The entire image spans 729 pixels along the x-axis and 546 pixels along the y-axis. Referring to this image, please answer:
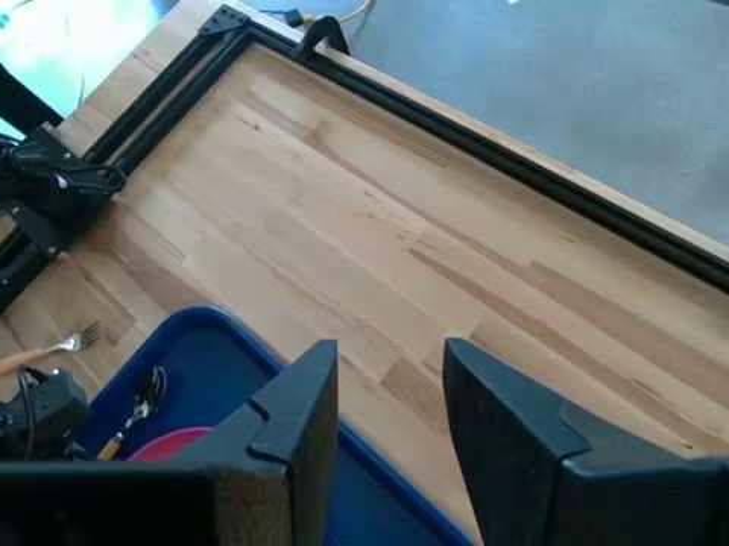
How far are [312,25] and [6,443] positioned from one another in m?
0.598

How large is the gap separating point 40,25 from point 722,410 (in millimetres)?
3009

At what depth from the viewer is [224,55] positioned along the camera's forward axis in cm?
71.9

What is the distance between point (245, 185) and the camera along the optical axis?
647mm

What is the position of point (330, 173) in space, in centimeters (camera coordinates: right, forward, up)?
(-4.4, 62.4, 12.6)

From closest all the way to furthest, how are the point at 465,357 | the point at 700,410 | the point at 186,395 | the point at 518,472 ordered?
the point at 518,472, the point at 465,357, the point at 700,410, the point at 186,395

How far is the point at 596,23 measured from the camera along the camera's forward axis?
1.634m

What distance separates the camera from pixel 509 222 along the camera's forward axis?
551mm

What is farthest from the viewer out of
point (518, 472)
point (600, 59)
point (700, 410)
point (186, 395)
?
point (600, 59)

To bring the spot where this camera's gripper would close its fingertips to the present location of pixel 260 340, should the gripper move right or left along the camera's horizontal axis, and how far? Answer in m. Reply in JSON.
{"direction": "left", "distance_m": 0.127}

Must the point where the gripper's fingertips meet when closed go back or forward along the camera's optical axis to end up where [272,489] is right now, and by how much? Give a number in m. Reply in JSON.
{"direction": "back", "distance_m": 0.061}

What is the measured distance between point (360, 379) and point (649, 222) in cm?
33.7

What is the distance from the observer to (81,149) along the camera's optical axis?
724mm

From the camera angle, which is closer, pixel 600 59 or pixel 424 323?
pixel 424 323

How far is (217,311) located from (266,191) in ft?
0.562

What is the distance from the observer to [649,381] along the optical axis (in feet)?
1.529

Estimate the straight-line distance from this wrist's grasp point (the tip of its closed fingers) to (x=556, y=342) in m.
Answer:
0.431

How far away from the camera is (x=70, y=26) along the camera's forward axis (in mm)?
2283

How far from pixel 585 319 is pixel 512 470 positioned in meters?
0.469

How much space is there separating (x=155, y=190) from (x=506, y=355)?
510 mm

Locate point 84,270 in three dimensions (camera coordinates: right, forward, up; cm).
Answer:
(-38.2, 65.6, 0.3)

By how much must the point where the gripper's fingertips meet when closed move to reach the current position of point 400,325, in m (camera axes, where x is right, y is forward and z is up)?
(0.031, 0.427, -0.038)

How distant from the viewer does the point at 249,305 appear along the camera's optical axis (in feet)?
1.913

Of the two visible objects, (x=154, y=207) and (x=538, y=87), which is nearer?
(x=154, y=207)

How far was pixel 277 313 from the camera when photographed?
1.879ft

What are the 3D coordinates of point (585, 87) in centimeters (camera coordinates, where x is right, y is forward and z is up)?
(69.1, 155.7, 58.3)
